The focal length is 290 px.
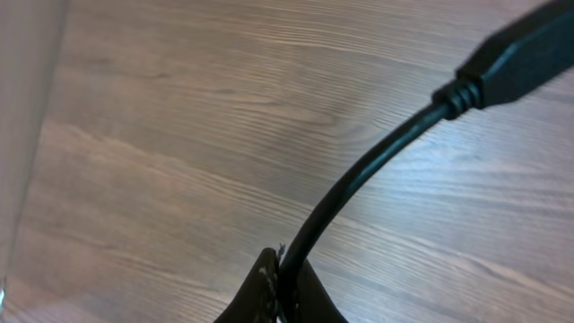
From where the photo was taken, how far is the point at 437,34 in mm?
364

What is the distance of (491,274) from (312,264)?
21.9cm

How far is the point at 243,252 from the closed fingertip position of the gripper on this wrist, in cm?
34.1

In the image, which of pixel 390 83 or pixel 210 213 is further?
pixel 210 213

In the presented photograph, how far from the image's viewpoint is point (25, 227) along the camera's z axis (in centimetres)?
49.9

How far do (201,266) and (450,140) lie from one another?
0.383 meters

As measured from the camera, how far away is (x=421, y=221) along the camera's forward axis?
367 millimetres

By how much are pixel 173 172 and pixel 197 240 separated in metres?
0.108

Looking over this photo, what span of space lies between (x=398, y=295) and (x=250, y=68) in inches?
14.33

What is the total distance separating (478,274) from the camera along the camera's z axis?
0.353 meters

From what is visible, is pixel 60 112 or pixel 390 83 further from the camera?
pixel 60 112

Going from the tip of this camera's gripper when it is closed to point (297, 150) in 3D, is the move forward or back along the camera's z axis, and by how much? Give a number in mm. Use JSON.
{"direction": "forward", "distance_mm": 304}

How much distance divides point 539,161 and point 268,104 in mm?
340

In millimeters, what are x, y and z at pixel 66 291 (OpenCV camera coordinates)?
(-369, 216, 481)

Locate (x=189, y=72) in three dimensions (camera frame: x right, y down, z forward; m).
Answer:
(-0.146, -0.134, 0.433)

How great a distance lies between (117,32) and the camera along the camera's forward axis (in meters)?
0.460

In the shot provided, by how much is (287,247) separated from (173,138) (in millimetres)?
233

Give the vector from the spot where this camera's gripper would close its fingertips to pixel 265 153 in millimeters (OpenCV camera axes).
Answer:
(-30, -45, 314)

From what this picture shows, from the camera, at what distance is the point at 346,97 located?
1.268 feet

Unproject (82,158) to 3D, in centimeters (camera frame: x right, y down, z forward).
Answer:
(-33.8, -0.6, 47.4)

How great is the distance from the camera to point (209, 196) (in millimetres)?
427

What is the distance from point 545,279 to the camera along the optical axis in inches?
13.32

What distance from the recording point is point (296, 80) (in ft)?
1.314

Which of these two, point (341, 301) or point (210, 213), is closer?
point (341, 301)

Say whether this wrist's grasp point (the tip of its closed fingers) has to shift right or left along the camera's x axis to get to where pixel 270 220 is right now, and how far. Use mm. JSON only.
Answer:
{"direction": "left", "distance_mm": 23}
